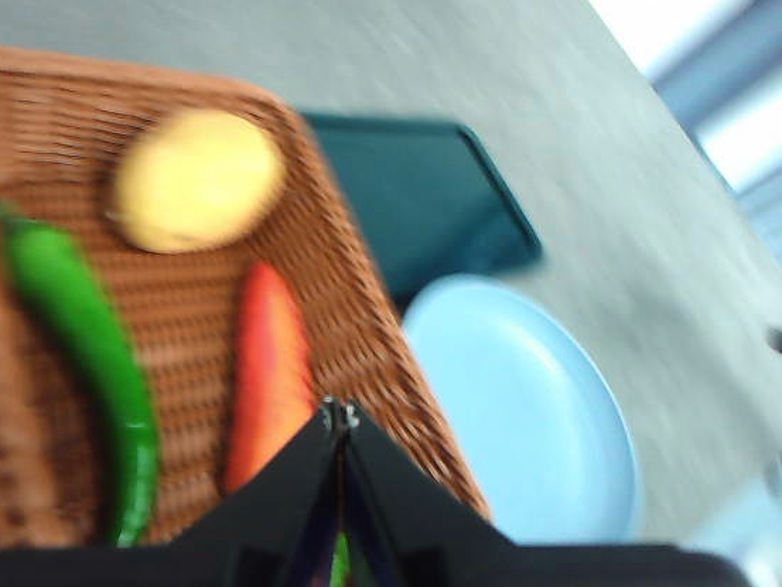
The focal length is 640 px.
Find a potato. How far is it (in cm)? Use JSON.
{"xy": [202, 177], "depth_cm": 30.1}
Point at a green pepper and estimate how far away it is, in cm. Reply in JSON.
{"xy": [51, 276], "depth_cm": 26.5}
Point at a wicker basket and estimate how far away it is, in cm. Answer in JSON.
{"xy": [28, 128], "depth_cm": 30.8}
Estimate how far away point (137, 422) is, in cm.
25.6
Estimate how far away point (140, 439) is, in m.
0.255
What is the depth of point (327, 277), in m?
0.343
